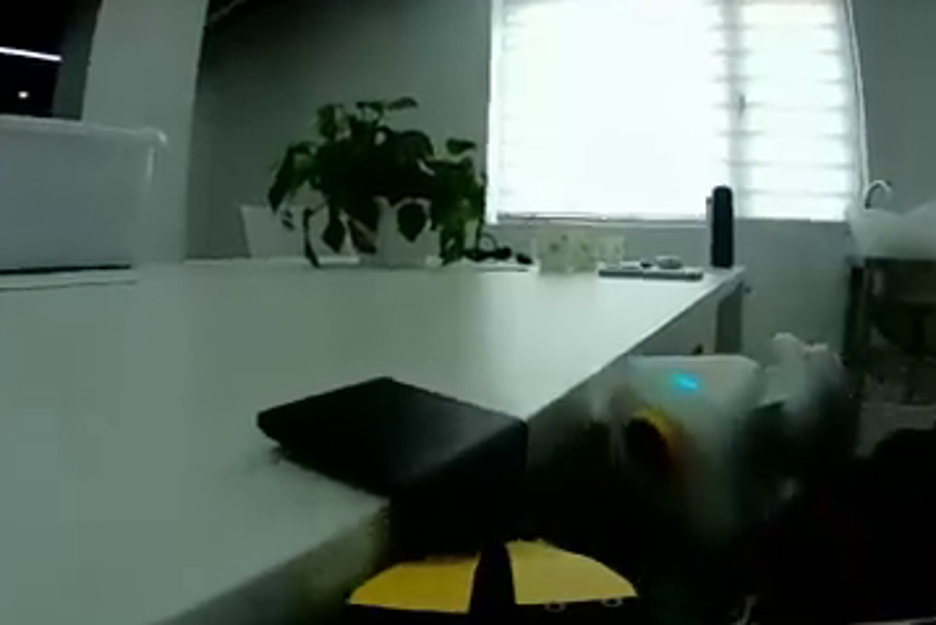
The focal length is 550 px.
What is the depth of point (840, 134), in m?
1.910
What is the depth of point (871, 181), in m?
1.838
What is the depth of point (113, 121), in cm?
238.5
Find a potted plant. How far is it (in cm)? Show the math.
Position in the image: (380, 186)
Edge pixels: (272, 182), (479, 178)
Apparent span = sqrt((479 - 272)^2 + (182 - 178)^2) = 207 px
Actual span: about 38.6 cm
Distance from the camera = focal length * actual span / apparent span = 550 * 38.6 / 207 = 102.6 cm
